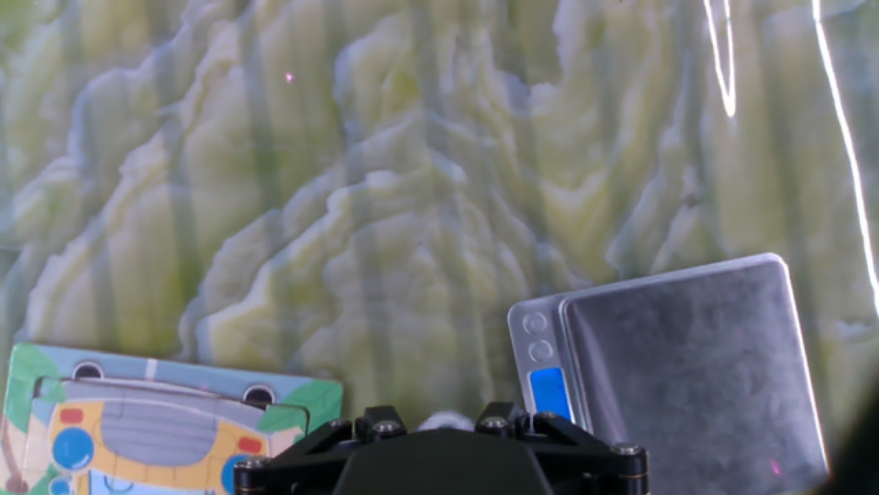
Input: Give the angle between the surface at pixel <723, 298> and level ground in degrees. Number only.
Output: 2
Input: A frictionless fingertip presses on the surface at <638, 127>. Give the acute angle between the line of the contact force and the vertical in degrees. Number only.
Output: 0
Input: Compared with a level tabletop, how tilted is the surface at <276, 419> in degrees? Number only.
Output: 2
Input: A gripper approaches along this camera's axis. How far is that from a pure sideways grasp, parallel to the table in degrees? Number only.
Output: 88
